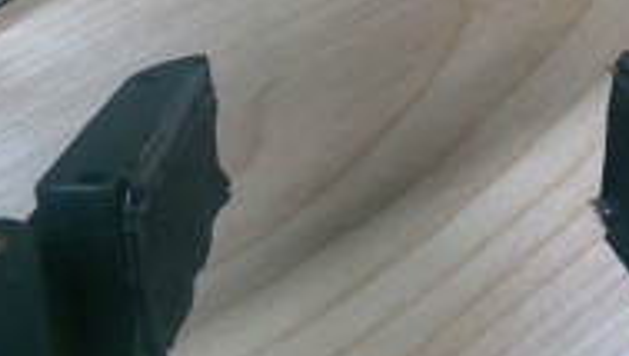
- How far into the scene is the spot at pixel (604, 114), counting from the camera? Measure in metres. Reply in plain English.
- The scene depth at the spot at pixel (604, 114) is 0.150 m.
- Which is closest to the camera between the spot at pixel (604, 327) and the spot at pixel (124, 161)? Reply in plain English.
- Out of the spot at pixel (604, 327) and the spot at pixel (124, 161), closest to the camera is the spot at pixel (124, 161).
- Please tell me the depth of the spot at pixel (351, 317) as seen from the camera. Measure in metres. Reply in plain English.
- In this image, the depth of the spot at pixel (351, 317) is roughly 0.148 m.
- Give me the range from the camera to the spot at pixel (41, 8). Measure in metres. Reply in plain English.
- The scene depth at the spot at pixel (41, 8) is 0.164 m.
- I need to know if the spot at pixel (494, 54) is closer than 0.074 m to the camera.
- nope
- Depth of the spot at pixel (1, 148) from the viewer? Measure in metres. Reply in plain English.
- As far as I can tell, the spot at pixel (1, 148) is 0.160 m from the camera.
- How far is the spot at pixel (1, 148) from the spot at pixel (41, 8)? Measure in metres. Reply in plain English.
- In the real scene, the spot at pixel (1, 148) and the spot at pixel (41, 8) are separated by 0.032 m, point to point.
- how far away is the spot at pixel (604, 114) from the spot at pixel (351, 317)
Measure in metres. Reply in plain English.
- The distance from the spot at pixel (351, 317) to the spot at pixel (604, 114) is 0.068 m.
